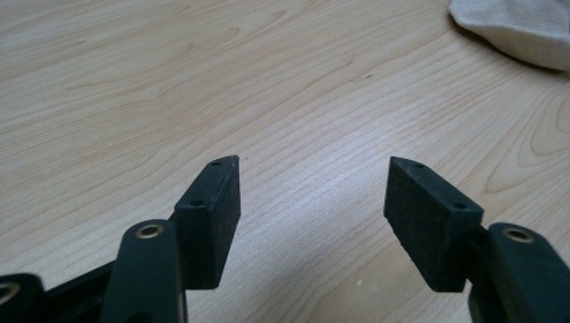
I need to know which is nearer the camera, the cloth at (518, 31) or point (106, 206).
point (106, 206)
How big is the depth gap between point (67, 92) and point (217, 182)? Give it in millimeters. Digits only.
127
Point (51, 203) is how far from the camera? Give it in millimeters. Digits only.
158
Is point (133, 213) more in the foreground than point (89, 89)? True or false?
true
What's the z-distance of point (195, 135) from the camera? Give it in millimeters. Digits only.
184
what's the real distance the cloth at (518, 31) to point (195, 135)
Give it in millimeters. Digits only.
252
